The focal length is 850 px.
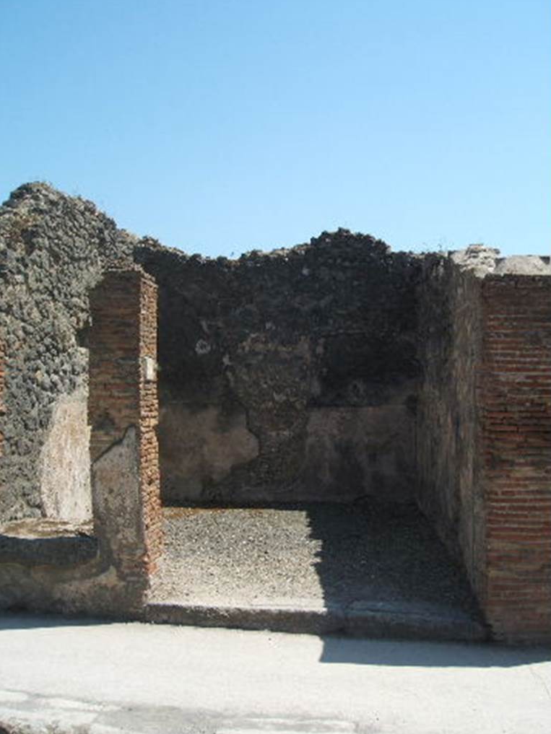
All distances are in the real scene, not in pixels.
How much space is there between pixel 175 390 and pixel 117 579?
5.13 m

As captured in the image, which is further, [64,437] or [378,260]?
[378,260]

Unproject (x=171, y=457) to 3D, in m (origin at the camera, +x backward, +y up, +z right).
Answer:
(-10.82, -1.15, -1.32)

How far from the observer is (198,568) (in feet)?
22.1

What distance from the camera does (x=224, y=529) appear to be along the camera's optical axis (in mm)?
8627

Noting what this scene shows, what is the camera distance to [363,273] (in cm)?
1079

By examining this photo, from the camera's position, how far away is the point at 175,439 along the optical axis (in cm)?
1084

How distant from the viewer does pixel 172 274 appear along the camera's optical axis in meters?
11.0

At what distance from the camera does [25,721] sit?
13.6ft

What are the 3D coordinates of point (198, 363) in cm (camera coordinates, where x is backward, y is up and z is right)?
(-1081, 5, -98)

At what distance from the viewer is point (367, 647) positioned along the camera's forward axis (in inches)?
209

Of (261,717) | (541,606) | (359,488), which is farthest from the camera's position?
(359,488)

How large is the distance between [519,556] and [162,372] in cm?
633

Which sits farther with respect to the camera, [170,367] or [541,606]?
[170,367]

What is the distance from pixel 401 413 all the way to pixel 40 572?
5627 millimetres

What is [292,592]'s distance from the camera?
6088mm

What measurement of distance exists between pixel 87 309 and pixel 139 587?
4.12 meters

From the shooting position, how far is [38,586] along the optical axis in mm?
5943

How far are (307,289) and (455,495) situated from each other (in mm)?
4360

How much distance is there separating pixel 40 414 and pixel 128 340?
2595mm

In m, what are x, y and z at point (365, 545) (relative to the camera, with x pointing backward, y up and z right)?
(-7.88, -1.65, 0.84)

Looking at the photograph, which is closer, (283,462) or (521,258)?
(521,258)

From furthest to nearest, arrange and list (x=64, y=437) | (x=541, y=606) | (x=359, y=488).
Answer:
(x=359, y=488)
(x=64, y=437)
(x=541, y=606)
